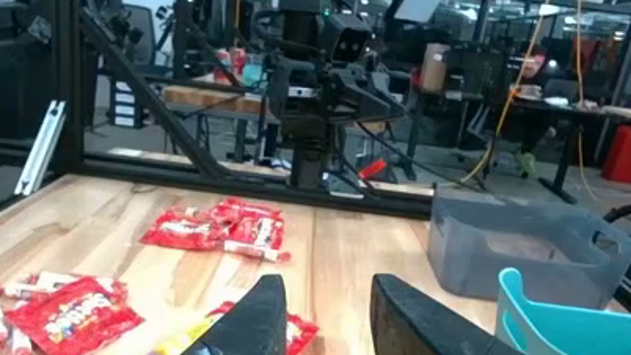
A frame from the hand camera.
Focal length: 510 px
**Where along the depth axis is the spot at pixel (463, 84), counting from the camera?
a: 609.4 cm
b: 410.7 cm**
b

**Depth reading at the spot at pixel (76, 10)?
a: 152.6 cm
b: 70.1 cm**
b

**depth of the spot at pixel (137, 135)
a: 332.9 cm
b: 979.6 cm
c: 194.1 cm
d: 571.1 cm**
c

